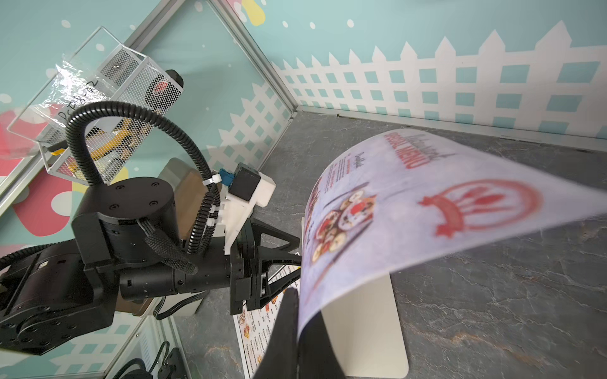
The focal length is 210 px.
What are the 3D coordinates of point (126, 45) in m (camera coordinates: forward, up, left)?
(0.456, 0.276, 0.371)

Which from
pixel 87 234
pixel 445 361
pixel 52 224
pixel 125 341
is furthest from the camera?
pixel 125 341

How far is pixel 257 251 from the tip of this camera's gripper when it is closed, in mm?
151

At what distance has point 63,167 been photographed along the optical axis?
361 millimetres

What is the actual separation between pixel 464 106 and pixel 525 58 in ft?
0.38

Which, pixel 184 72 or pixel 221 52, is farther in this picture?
pixel 221 52

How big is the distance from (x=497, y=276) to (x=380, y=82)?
396mm

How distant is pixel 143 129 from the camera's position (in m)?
0.43

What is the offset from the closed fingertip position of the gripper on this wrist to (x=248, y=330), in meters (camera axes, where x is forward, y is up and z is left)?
(0.361, -0.244, 0.107)

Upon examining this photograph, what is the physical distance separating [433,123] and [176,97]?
21.88 inches

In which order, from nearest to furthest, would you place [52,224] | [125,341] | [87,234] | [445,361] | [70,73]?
[87,234], [445,361], [70,73], [52,224], [125,341]

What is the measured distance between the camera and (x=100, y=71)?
0.42 metres

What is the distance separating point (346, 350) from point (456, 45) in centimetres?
48.6

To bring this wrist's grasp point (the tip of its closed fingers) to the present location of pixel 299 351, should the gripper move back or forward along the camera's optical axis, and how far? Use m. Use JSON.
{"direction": "back", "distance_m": 0.030}

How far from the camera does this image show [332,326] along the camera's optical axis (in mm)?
367

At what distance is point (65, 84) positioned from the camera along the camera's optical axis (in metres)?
0.39

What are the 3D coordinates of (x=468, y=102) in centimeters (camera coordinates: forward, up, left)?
(39.9, 14.3, -32.0)

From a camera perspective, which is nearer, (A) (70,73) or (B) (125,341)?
(A) (70,73)

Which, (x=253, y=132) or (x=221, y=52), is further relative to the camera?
(x=253, y=132)

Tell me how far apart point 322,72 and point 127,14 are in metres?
0.45

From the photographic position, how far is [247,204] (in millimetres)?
236

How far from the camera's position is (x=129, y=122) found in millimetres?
408

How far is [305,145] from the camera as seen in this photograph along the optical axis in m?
0.64

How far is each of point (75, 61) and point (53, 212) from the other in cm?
31.4

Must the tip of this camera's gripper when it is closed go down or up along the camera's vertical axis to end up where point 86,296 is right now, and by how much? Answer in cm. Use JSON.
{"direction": "down", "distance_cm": 4.4}

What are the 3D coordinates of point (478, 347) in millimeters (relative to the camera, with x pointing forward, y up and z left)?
(273, -197, -232)

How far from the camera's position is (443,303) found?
1.020ft
